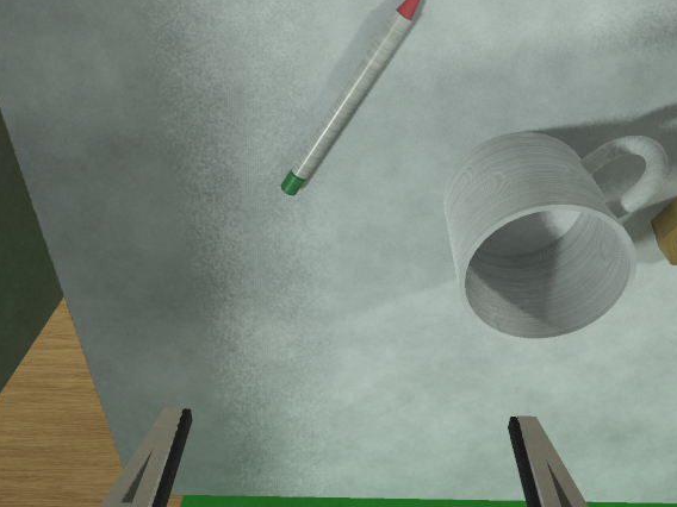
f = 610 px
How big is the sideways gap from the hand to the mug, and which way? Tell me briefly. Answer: 12.0 centimetres right or so.
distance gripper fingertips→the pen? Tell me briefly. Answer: 21.9 centimetres.
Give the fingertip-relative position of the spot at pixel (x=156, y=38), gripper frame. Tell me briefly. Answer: That's 11.0 centimetres left, 3.1 centimetres up and 23.1 centimetres forward.
